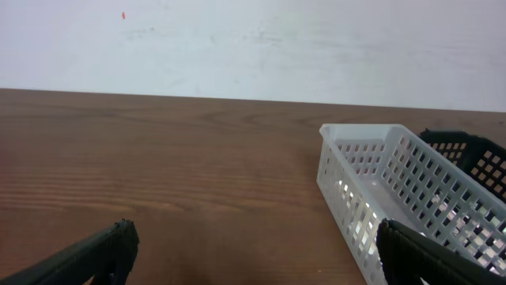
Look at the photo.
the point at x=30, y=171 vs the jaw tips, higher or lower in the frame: higher
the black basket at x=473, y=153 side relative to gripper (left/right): right
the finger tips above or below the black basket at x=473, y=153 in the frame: below
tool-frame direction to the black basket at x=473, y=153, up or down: down
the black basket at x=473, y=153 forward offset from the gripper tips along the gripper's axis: 25 centimetres
